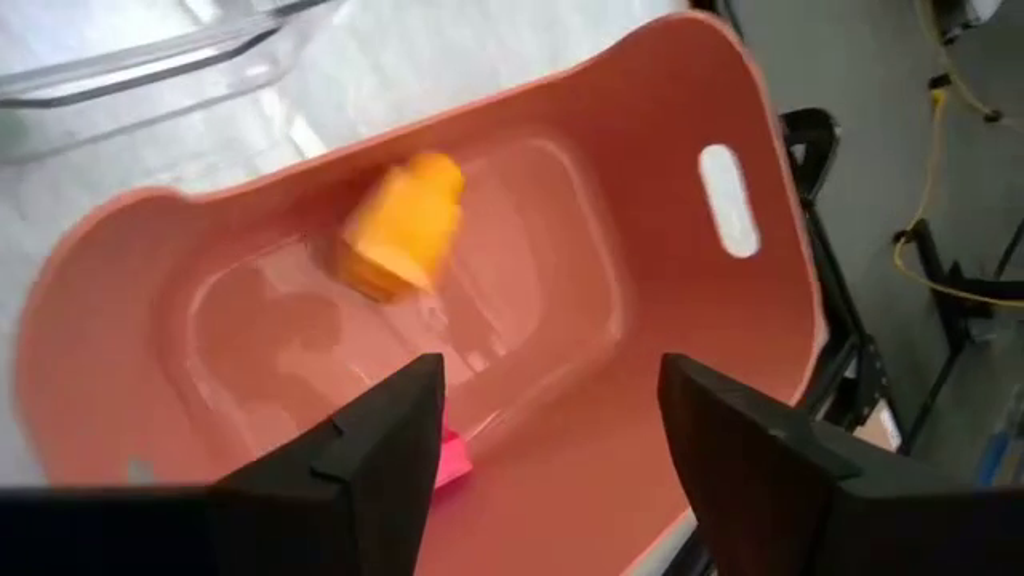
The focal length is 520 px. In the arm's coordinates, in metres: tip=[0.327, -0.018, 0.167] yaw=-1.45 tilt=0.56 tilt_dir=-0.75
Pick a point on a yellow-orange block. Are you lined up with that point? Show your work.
Yellow-orange block: at (400, 224)
Spot straight below the gripper: (385, 321)
Error right in the image ≈ 0.000 m
Error up in the image ≈ 0.046 m
Image right, in the arm's axes = (cos(yaw), sin(yaw)) = (cos(-1.45), sin(-1.45)) = (0.121, -0.993)
Image up, in the arm's axes = (-sin(yaw), cos(yaw)) = (0.993, 0.121)
Move = error right × image right + error up × image up = 0.000 × (0.121, -0.993) + 0.046 × (0.993, 0.121) = (0.046, 0.006) m
Goal = tip + move = (0.327, -0.018) + (0.046, 0.006) = (0.373, -0.012) m
Distance to move = √(0.046² + 0.006²) = 0.046 m
Lined up (within 0.02 m)? 0.046 ≥ 0.02, so no
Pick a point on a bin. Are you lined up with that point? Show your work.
Bin: at (672, 304)
Spot straight below the gripper: (385, 321)
Error right in the image ≈ 0.172 m
Error up in the image ≈ 0.008 m
Image right, in the arm's axes = (cos(yaw), sin(yaw)) = (cos(-1.45), sin(-1.45)) = (0.121, -0.993)
Image up, in the arm's axes = (-sin(yaw), cos(yaw)) = (0.993, 0.121)
Move = error right × image right + error up × image up = 0.172 × (0.121, -0.993) + 0.008 × (0.993, 0.121) = (0.029, -0.170) m
Goal = tip + move = (0.327, -0.018) + (0.029, -0.170) = (0.356, -0.188) m
Distance to move = √(0.029² + (-0.170)²) = 0.172 m
Lined up (within 0.02 m)? 0.172 ≥ 0.02, so no
